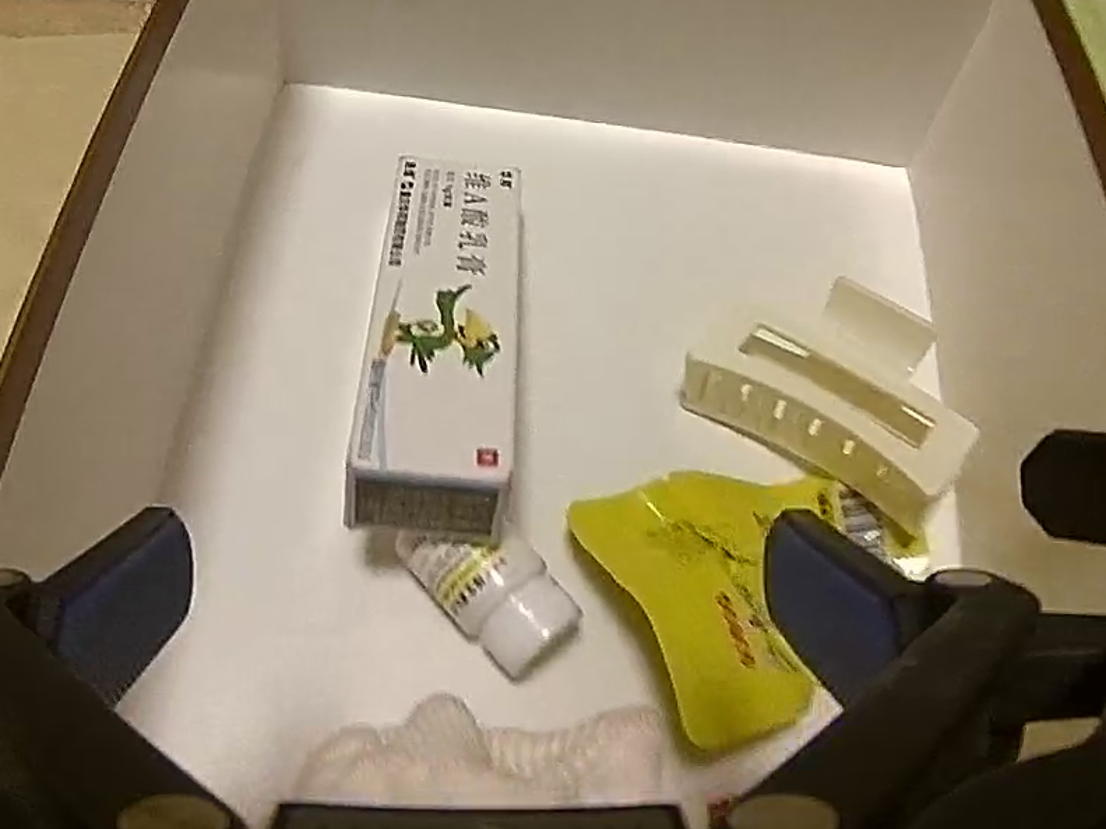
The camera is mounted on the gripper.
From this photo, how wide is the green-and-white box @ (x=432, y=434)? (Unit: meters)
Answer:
Maybe 0.038 meters.
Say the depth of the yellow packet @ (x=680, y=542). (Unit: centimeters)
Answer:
25.8 centimeters.
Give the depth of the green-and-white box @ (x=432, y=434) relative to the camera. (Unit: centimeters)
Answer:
23.9 centimeters.
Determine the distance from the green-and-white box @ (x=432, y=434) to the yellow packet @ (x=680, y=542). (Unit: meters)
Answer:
roughly 0.073 meters
